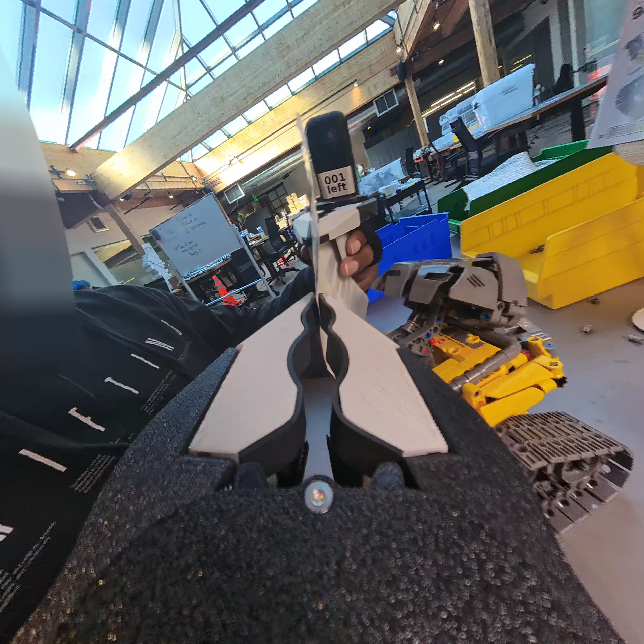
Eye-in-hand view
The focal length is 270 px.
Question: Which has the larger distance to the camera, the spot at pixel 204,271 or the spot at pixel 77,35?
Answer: spot at pixel 77,35

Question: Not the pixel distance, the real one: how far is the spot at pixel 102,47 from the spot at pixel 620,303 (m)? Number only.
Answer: 7.01

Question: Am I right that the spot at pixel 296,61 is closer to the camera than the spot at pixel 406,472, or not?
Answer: no

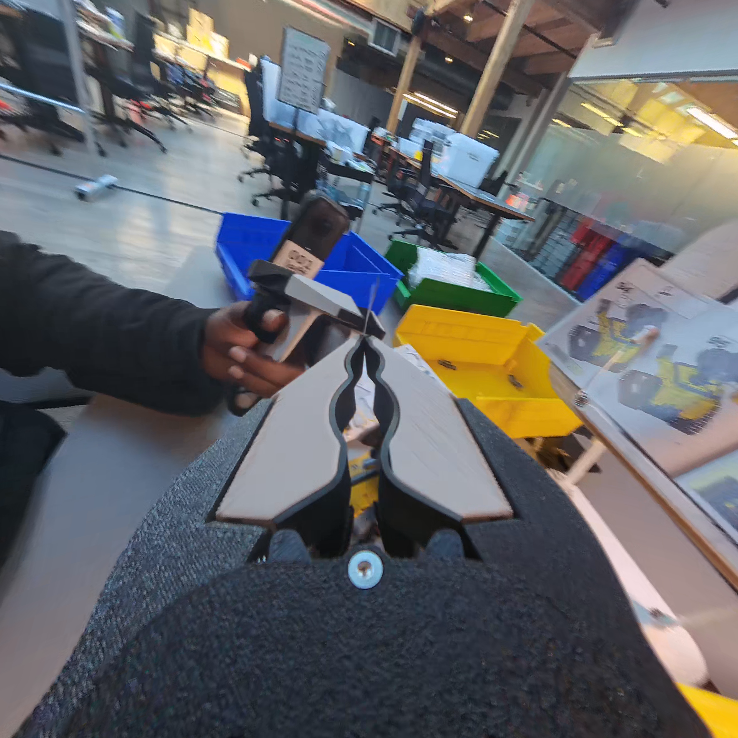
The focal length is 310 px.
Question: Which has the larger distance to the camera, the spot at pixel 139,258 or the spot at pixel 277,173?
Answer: spot at pixel 277,173

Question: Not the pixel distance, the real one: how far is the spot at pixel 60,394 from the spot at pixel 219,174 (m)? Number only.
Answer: 4.14

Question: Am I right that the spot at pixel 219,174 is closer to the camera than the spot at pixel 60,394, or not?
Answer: no

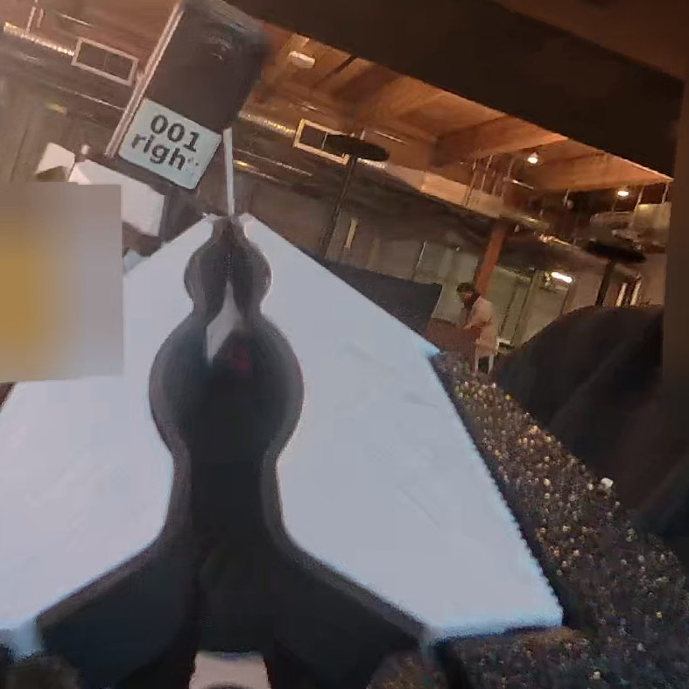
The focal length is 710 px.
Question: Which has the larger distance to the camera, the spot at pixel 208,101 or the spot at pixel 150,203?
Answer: spot at pixel 208,101

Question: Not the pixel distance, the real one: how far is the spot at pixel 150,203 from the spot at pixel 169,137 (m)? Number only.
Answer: 0.14

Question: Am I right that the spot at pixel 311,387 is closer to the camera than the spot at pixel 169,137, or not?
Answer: yes

